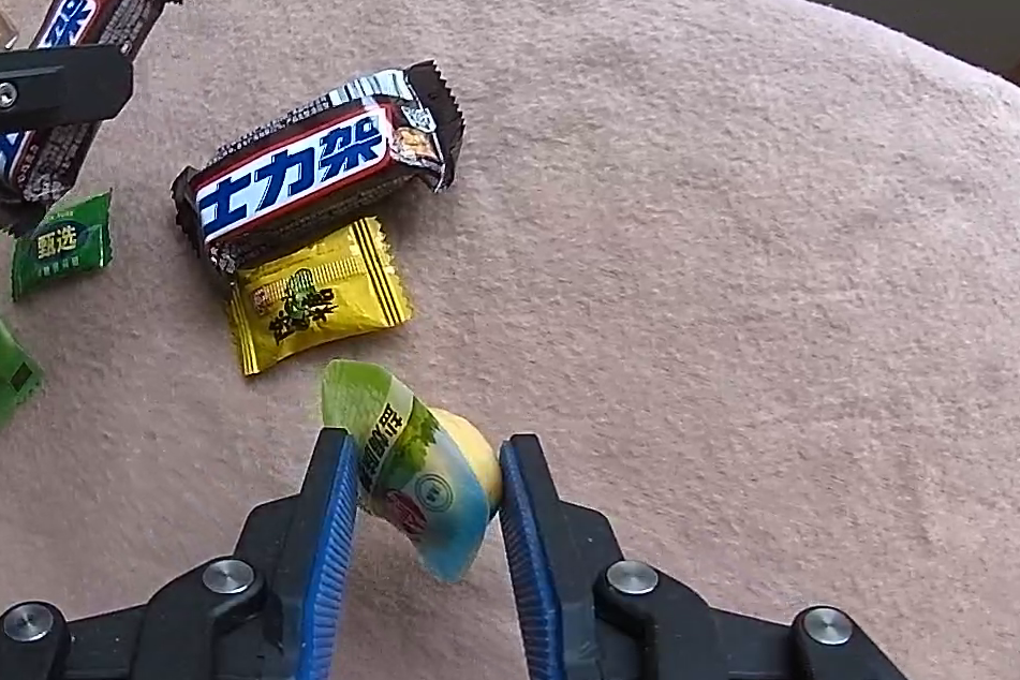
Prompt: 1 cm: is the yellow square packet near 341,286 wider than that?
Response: yes

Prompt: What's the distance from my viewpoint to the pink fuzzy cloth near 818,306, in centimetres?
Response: 14.3 cm

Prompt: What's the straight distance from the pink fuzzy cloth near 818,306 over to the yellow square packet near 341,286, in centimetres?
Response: 12.0 cm

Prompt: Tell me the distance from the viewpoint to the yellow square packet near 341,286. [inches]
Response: 6.3 in

